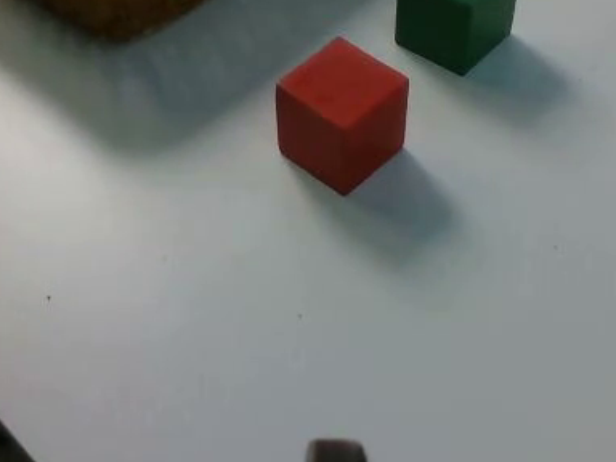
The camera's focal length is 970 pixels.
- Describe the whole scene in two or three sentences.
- A red cube sits on a pale, nearly white surface, with a green block partly cut off by the top edge of the photo. A blurry brown object is partly visible in the top left corner. Much of the surface is empty apart from a few tiny dark specks, and small dark shapes show at the bottom and lower left edges.
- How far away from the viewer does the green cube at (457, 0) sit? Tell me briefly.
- Roughly 53.6 cm from the viewpoint.
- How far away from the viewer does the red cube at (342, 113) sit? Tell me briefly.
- About 48.3 cm.
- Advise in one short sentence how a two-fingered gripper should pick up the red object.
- Close the fingers on two opposite vertical faces and lift it straight up.
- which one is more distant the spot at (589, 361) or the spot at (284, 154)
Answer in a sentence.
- The spot at (284, 154) lies farther out.
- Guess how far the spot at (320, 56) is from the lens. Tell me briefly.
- Roughly 50.9 cm.
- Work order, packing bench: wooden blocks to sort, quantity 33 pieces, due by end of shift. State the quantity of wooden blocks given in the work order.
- 33 pieces
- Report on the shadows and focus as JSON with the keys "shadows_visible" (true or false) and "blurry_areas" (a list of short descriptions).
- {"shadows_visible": true, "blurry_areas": ["brown object in the top left corner", "dark shape at the bottom edge"]}
